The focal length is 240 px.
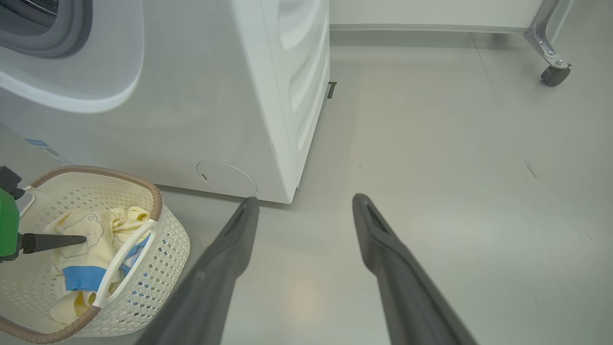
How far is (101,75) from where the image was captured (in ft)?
0.968

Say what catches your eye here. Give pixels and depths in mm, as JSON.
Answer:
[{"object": "washing machine", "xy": [191, 95], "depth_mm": 260}]

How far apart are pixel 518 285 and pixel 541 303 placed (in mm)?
34

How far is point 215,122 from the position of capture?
0.289 m

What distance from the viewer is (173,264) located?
36.1 centimetres

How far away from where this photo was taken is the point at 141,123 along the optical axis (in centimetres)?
32.7

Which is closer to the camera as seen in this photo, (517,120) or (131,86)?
(131,86)

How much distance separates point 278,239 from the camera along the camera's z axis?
16.73 inches

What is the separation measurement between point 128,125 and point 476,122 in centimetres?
68.4

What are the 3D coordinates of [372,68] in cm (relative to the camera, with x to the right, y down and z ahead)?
(20.5, -30.9, 72.2)

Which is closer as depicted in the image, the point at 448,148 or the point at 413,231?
the point at 413,231

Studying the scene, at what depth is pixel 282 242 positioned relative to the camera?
0.422 metres

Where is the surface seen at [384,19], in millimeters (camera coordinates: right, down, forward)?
(243, -459, 719)

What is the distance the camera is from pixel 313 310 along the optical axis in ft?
1.159

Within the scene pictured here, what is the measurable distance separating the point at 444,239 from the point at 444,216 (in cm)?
4.5

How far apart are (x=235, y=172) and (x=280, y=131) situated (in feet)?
0.370

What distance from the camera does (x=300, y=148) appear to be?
0.433 meters

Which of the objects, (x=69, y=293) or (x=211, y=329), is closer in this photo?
(x=211, y=329)
